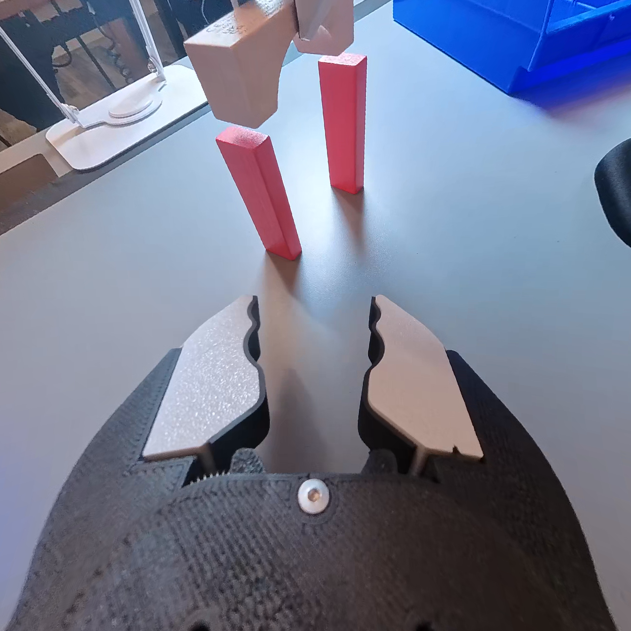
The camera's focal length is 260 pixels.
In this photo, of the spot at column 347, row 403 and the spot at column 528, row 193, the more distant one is the spot at column 528, row 193.
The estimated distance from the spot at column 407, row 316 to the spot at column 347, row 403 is 0.074 metres.
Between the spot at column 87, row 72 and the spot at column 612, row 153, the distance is 3.834 metres.
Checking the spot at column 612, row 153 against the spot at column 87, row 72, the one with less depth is the spot at column 612, row 153.
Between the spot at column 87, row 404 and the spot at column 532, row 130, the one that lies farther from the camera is the spot at column 532, row 130.
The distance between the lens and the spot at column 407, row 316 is 0.109 metres.
